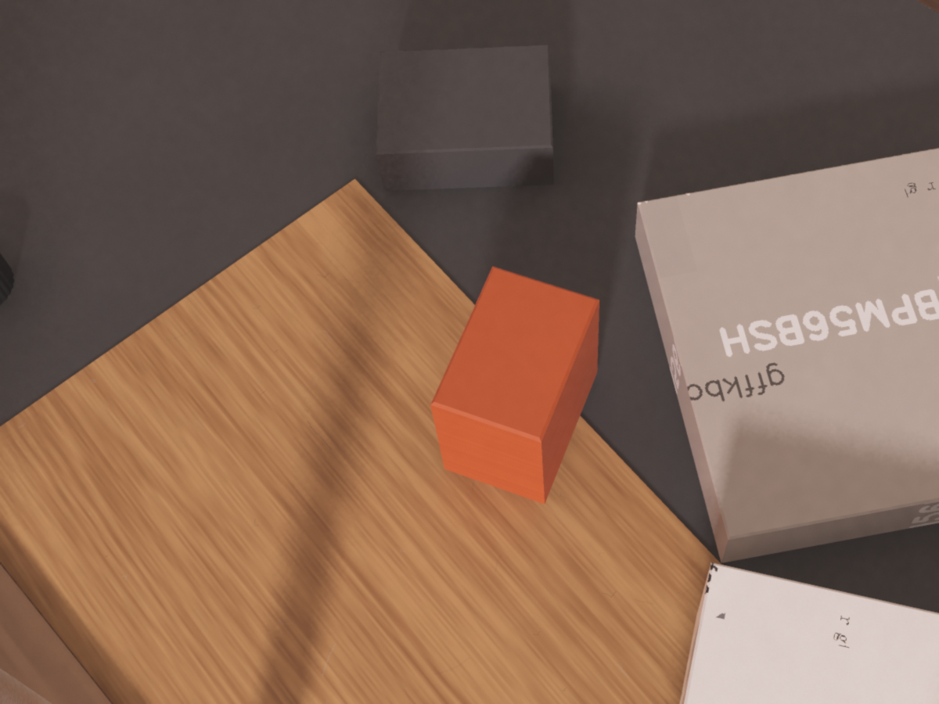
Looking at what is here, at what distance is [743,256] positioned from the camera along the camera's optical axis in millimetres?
526

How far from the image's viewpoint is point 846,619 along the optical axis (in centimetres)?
42.7

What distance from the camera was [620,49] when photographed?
60.6 cm

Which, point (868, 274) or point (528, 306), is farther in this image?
point (868, 274)

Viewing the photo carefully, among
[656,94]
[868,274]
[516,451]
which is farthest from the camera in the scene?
[656,94]

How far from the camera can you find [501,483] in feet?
1.675

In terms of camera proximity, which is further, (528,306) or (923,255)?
(923,255)

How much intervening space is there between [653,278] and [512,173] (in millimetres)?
77

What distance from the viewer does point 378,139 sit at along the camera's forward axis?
560 millimetres

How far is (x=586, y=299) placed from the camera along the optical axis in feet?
1.585

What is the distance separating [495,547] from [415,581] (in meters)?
0.032

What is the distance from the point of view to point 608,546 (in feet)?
1.655

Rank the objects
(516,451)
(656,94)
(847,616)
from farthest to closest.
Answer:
1. (656,94)
2. (516,451)
3. (847,616)

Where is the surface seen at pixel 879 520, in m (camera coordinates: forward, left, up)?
(0.487, -0.142, -0.058)

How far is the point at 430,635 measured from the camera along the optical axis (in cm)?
49.4

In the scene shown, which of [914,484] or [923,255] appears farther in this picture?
[923,255]

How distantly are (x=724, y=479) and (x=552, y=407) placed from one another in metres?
0.069

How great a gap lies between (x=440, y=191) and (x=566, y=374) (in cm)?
13.9

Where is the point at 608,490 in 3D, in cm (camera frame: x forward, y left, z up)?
(51.4, -5.1, -5.1)

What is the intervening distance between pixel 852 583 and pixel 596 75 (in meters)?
0.241

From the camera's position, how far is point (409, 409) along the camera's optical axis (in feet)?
1.753

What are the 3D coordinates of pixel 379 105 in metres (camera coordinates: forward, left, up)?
(0.567, 0.037, 0.100)

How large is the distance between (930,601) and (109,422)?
31.0cm
